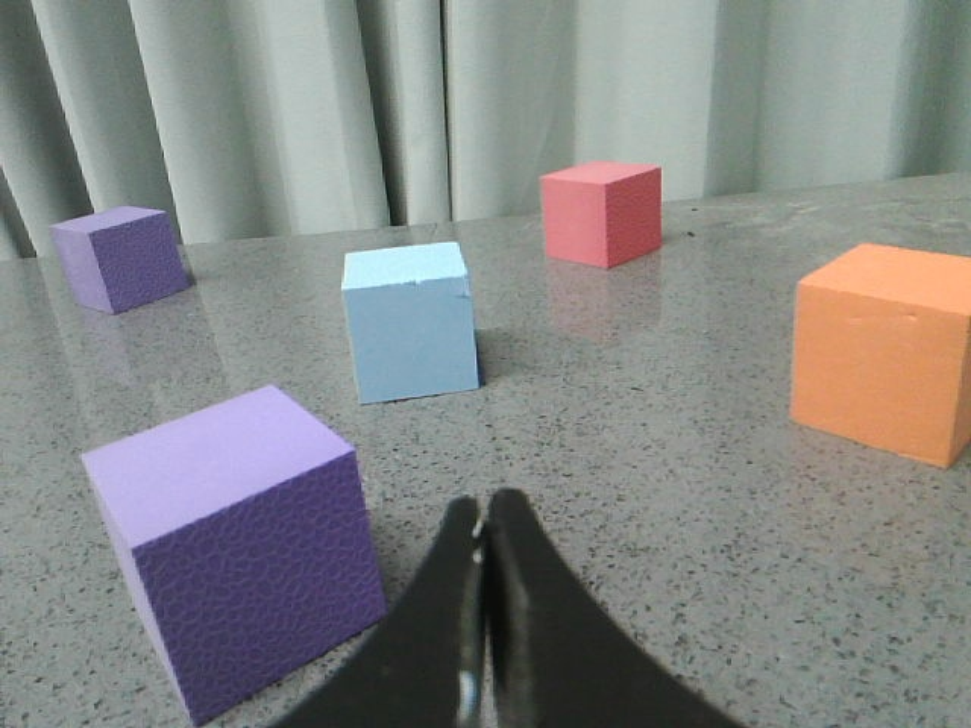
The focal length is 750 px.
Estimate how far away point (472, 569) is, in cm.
9.0
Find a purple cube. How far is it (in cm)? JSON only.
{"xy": [234, 514], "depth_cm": 19.2}
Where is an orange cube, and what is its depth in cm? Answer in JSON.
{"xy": [882, 357], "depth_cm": 27.6}
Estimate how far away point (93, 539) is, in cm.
28.7
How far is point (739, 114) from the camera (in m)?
0.67
